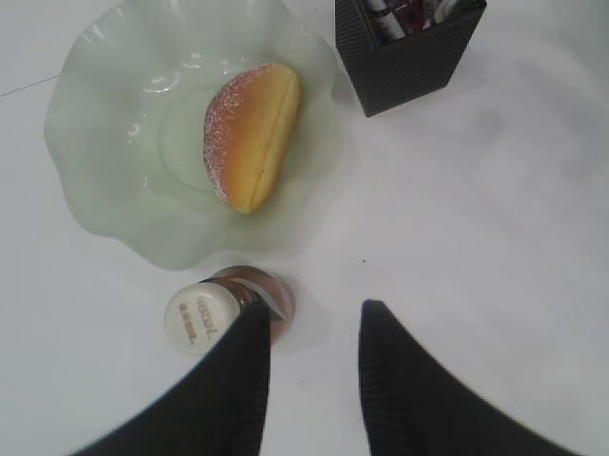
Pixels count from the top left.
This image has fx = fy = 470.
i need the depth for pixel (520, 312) 35.1 cm
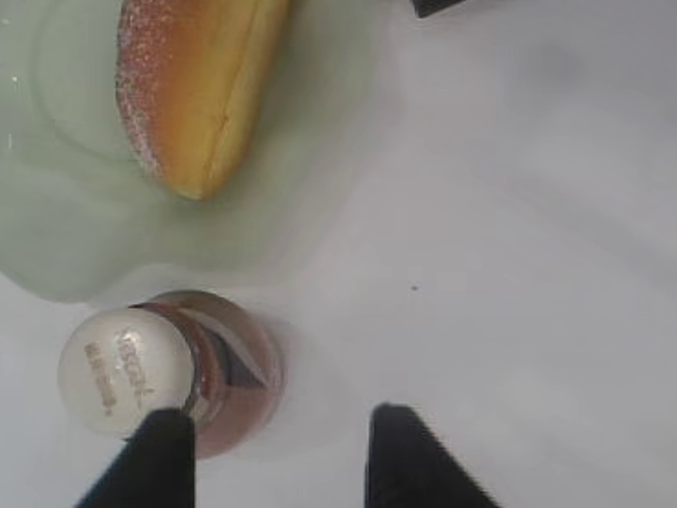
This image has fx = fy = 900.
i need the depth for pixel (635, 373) 37.4 cm
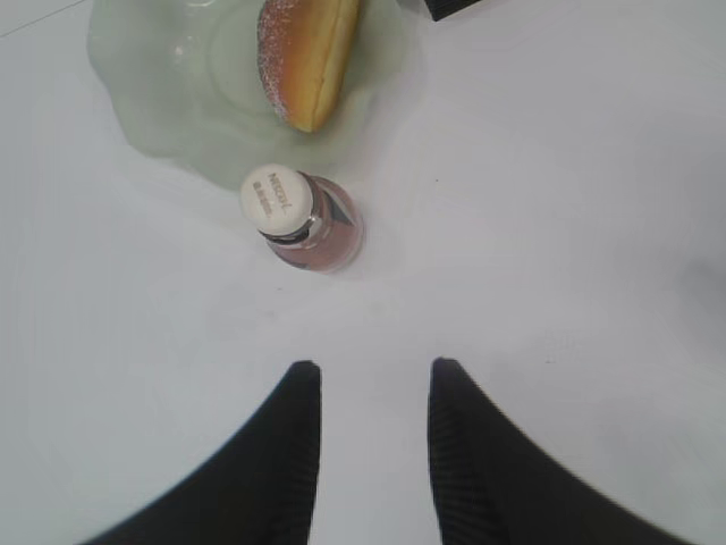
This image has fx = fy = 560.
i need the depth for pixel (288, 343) 41.1 cm
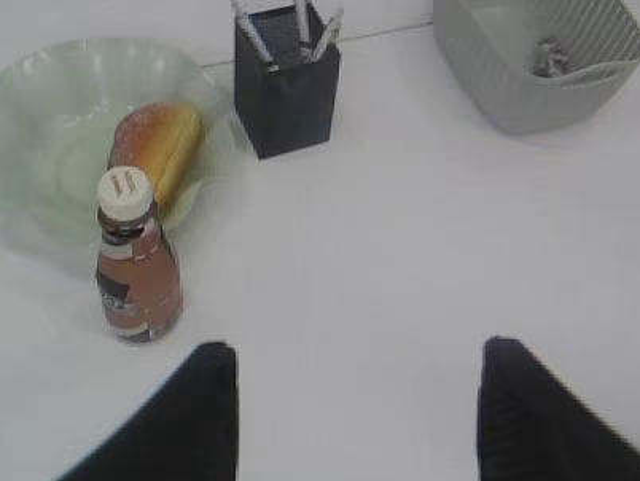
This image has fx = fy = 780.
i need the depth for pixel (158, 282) 54.7 cm
